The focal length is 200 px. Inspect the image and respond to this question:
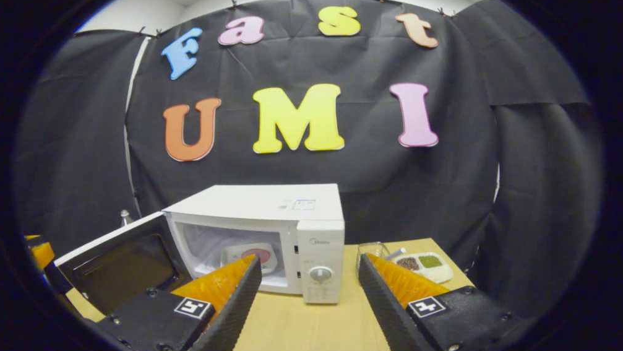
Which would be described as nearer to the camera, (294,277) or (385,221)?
(294,277)

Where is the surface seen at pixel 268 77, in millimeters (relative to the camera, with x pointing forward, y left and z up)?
(736, 179, 474)

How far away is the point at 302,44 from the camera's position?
2.340ft

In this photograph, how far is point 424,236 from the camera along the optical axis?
29.73 inches

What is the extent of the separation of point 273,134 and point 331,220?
21.29 inches

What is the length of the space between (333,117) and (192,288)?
764 millimetres

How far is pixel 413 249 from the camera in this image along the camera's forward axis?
0.59 m

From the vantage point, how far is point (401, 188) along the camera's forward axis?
0.74 m

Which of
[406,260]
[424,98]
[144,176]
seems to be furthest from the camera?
[144,176]

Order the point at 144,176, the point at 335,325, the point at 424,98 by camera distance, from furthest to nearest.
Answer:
the point at 144,176, the point at 424,98, the point at 335,325

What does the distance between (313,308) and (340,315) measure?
0.07m

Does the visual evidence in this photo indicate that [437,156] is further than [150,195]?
No

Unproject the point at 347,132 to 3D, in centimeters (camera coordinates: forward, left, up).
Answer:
(75.0, -14.1, 18.9)

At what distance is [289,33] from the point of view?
2.301 ft

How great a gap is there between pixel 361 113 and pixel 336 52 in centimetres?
34.8

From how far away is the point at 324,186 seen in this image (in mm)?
608

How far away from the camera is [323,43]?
2.320 ft

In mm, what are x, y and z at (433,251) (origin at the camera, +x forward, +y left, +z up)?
(552, -435, -295)

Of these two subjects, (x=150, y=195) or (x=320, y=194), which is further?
(x=150, y=195)

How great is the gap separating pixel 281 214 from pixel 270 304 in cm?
25.9

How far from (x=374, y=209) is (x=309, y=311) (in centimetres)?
52.7

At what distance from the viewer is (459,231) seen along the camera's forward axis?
2.388 ft

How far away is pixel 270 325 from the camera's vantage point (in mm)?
293
